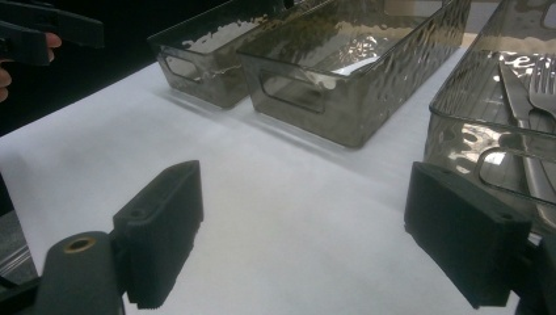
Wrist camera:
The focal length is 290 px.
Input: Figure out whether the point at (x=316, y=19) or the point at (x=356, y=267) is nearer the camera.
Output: The point at (x=356, y=267).
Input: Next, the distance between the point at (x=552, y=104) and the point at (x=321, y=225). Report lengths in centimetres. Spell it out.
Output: Twenty-five centimetres.
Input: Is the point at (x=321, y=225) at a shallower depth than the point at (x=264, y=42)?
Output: Yes.
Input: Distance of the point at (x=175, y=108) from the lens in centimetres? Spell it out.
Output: Forty centimetres.
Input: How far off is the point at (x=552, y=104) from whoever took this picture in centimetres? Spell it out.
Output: Twenty-six centimetres.
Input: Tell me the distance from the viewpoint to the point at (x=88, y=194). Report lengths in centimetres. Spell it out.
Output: Twenty-nine centimetres.
